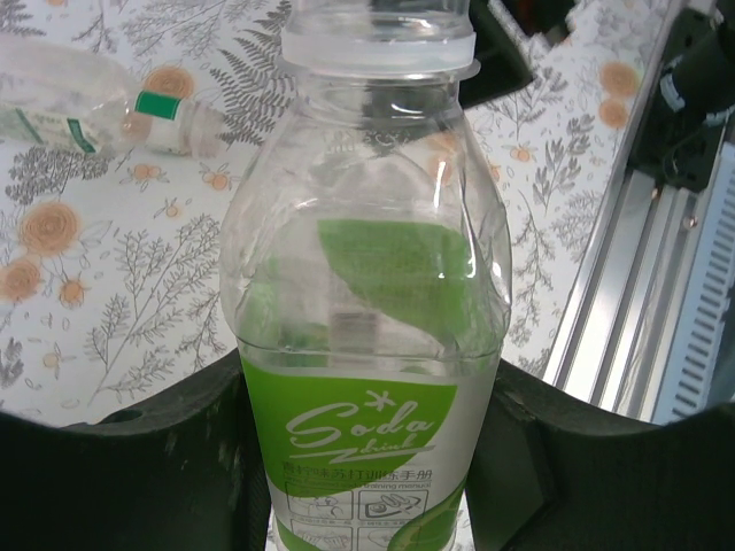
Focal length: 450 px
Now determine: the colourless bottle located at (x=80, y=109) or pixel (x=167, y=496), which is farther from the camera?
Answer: colourless bottle located at (x=80, y=109)
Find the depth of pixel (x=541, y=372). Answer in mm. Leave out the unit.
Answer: 340
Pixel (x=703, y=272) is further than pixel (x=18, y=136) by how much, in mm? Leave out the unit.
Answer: 57
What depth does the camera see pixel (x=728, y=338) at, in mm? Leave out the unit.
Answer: 364
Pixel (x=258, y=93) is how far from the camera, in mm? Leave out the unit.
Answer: 379
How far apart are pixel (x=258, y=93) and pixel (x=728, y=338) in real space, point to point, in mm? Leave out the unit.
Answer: 438
